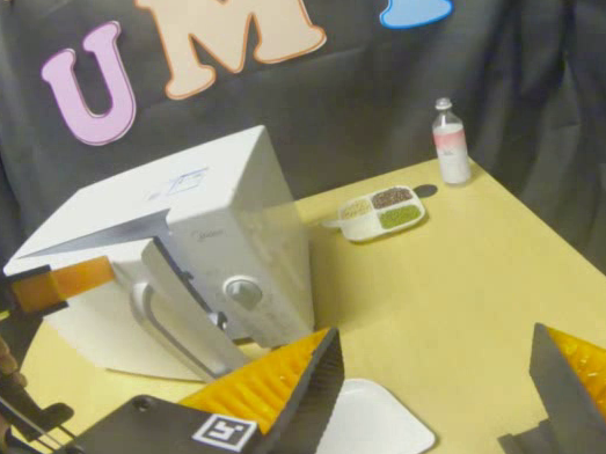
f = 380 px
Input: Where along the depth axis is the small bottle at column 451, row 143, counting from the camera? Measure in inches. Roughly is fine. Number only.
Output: 25
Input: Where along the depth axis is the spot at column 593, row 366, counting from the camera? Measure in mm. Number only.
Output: 85
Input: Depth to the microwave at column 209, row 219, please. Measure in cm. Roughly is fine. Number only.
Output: 38
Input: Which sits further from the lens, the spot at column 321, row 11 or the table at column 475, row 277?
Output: spot at column 321, row 11
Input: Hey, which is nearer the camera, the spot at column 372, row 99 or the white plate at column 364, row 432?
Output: white plate at column 364, row 432
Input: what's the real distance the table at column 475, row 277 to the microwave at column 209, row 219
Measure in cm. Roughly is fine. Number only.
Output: 35
